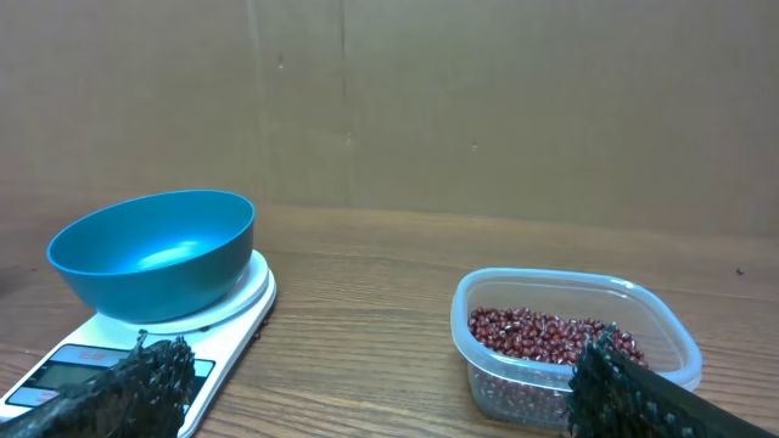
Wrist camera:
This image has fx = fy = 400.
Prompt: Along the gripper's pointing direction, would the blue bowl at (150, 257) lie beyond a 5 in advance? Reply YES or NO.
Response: YES.

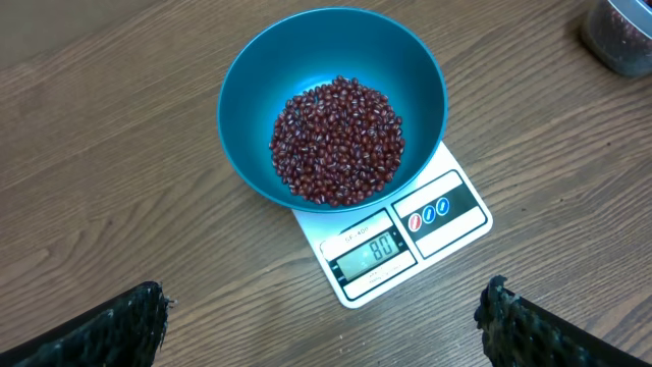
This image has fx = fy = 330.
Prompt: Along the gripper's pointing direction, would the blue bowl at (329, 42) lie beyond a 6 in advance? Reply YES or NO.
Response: YES.

